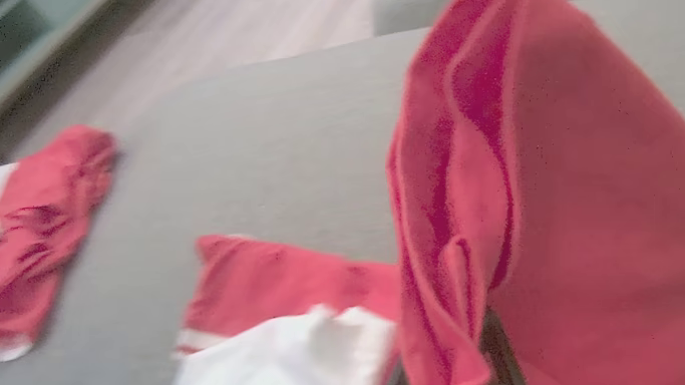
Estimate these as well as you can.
The camera is separated from the point at <23, 66> by 2.159 m.
The estimated depth of the point at <215, 123> from the camera is 0.506 m.
Looking through the camera, the point at <45, 31> is about 2.247 m away.
The range from the camera to the point at <122, 196> is 0.496 m.
The point at <289, 134> and the point at <218, 248> differ in depth, and the closer of them is the point at <218, 248>.
In the real scene, the point at <45, 31> and the point at <23, 66> are separated by 0.179 m, point to point.
From the lens, the point at <246, 244> is about 0.279 m away.
